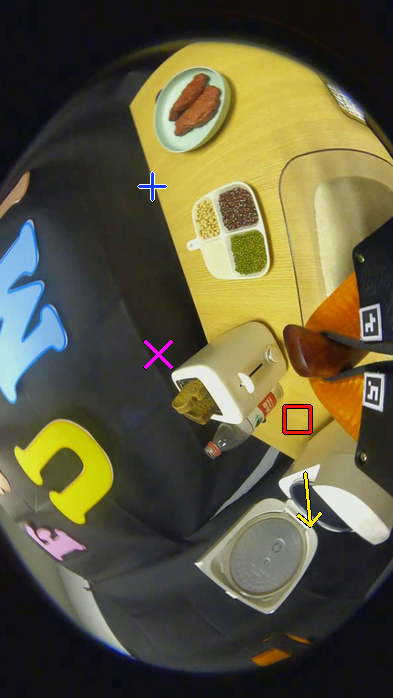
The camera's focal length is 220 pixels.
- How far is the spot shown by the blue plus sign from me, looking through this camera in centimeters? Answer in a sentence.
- It's about 41.2 cm away.
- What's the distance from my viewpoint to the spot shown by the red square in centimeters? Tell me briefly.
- About 41.0 cm from the camera.
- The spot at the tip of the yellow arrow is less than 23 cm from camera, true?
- No.
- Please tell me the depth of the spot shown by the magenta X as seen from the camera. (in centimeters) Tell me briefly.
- Close to 51.4 cm.
